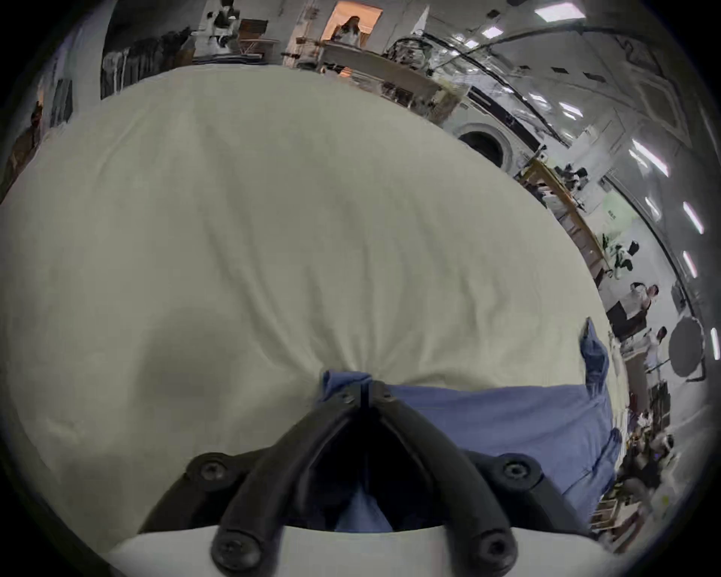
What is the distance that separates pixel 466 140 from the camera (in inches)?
38.85

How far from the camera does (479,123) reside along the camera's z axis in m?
0.852

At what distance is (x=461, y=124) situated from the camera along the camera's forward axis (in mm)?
899

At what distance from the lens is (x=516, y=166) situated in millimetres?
987

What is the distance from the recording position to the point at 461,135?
0.963 metres
